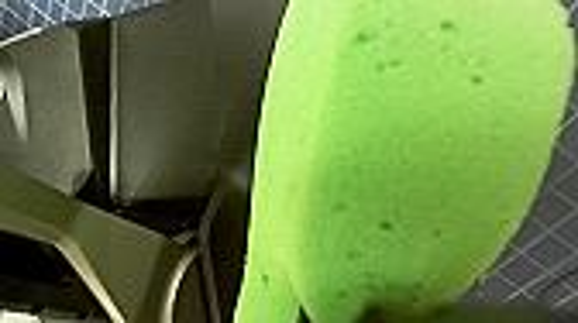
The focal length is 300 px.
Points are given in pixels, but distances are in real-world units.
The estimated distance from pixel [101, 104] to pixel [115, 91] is 2.6 centimeters.
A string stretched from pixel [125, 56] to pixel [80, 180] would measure 16.8 centimeters.
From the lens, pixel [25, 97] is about 40.5 centimeters away.
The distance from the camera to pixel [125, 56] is 38.8 centimeters.
